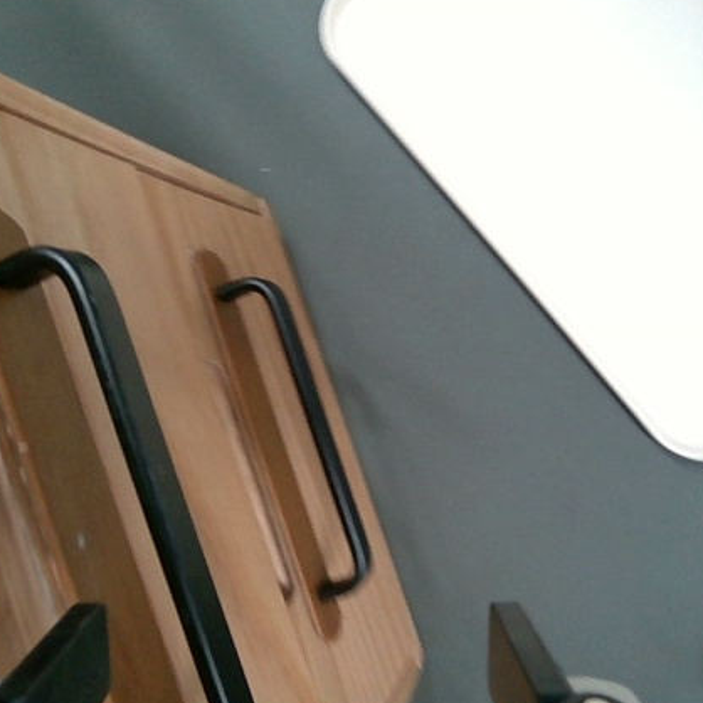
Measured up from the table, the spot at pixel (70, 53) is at 0 cm.
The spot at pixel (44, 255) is 29 cm above the table.
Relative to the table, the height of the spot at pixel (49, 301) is 27 cm.
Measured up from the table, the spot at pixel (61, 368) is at 27 cm.
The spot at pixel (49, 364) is 28 cm above the table.
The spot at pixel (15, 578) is 32 cm above the table.
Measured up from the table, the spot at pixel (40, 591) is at 31 cm.
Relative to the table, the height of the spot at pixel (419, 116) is 0 cm.
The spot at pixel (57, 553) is 30 cm above the table.
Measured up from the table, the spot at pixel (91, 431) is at 27 cm.
